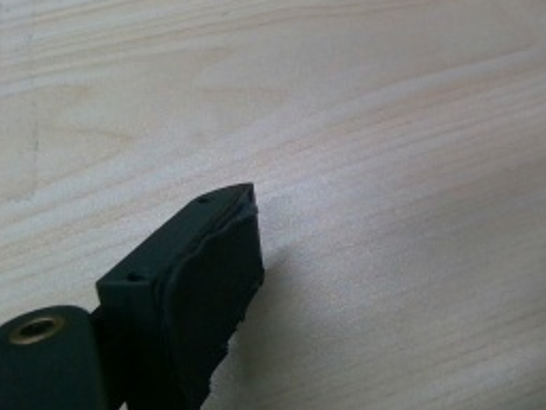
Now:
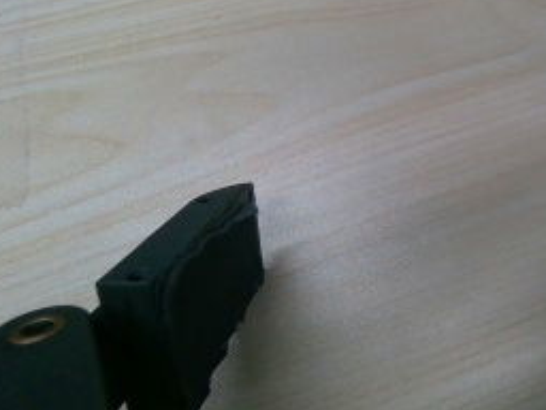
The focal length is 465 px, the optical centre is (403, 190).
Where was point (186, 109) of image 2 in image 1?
[193, 104]
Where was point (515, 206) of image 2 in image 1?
[520, 201]
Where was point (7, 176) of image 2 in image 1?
[16, 168]
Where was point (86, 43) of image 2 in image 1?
[94, 38]
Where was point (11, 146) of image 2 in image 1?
[20, 139]
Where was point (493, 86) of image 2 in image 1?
[499, 83]
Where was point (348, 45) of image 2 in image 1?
[354, 42]
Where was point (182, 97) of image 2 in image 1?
[189, 91]
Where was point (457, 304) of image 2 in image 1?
[462, 298]
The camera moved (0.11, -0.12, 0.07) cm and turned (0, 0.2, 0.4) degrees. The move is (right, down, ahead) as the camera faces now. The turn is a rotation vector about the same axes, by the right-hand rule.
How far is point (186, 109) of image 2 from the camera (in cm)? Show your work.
Match in image 1: (193, 104)
Lens distortion: small
With the camera's turn undone = (193, 104) rotated by (0, -0.2, -0.4) degrees = (190, 105)
Parallax in x = 190 − 186 = 4 px, too small to triangulate
Estimated depth ≈ 12.7 cm
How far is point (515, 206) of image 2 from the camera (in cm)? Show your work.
Match in image 1: (520, 201)
Lens distortion: small
With the camera's turn undone = (520, 201) rotated by (0, -0.2, -0.4) degrees = (518, 200)
Parallax in y = 200 − 206 = -6 px, too small to triangulate
Estimated depth ≈ 11.4 cm
